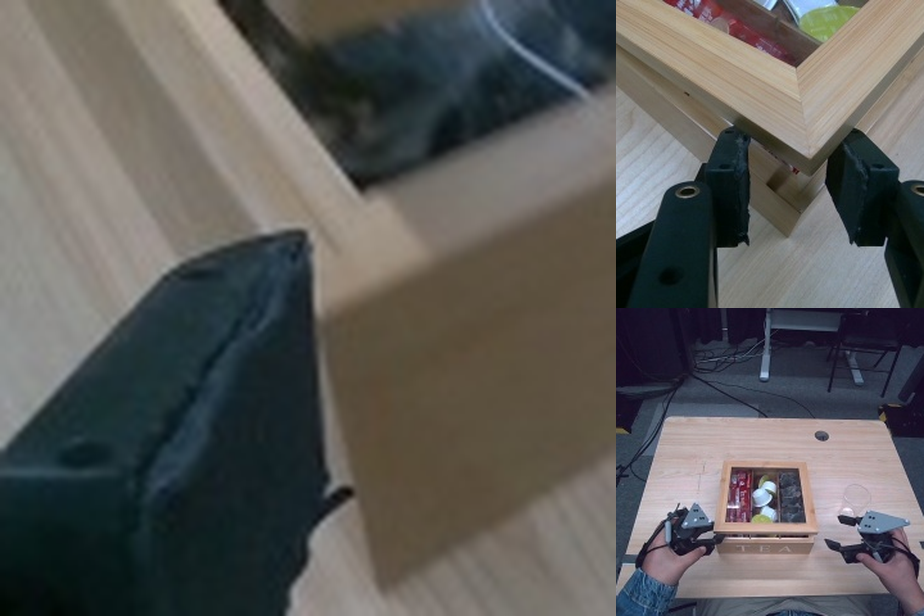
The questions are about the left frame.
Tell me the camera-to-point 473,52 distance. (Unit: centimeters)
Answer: Close to 16.7 cm.
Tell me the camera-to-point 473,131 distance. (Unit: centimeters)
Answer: Close to 15.8 cm.
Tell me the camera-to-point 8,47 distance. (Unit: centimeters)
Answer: Close to 27.9 cm.
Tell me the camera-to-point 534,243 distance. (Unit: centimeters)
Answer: Close to 14.5 cm.
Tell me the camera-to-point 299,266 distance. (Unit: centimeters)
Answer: Close to 9.5 cm.
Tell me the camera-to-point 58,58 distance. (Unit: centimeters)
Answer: Close to 27.0 cm.
